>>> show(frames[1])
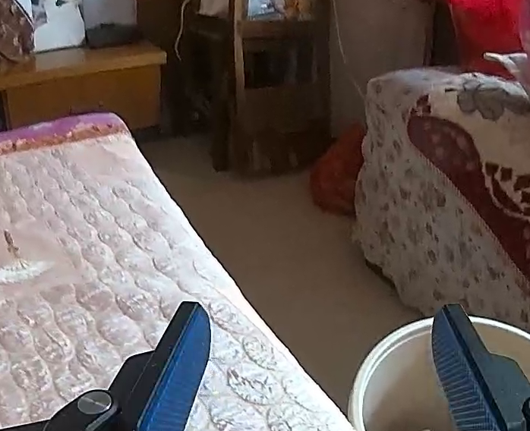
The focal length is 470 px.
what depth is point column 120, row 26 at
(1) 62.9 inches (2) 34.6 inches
(1) 62.9 inches
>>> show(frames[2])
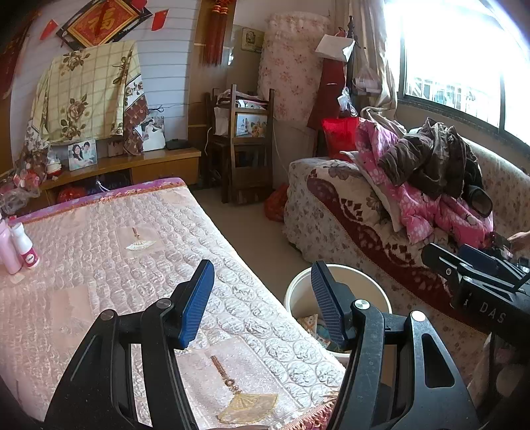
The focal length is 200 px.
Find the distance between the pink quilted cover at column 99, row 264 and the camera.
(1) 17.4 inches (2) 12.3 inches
(2) 12.3 inches
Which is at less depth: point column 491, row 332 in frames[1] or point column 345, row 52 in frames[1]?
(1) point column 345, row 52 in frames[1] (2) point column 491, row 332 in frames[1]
(2) point column 491, row 332 in frames[1]
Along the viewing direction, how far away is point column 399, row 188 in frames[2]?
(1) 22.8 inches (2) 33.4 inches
(1) 22.8 inches
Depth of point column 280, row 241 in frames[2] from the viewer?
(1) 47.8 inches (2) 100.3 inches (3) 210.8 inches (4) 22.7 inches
(1) 47.8 inches
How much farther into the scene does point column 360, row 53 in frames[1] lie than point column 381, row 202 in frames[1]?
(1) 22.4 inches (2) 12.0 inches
(1) 22.4 inches
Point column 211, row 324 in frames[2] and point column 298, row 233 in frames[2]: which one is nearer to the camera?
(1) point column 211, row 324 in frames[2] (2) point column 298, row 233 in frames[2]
(1) point column 211, row 324 in frames[2]
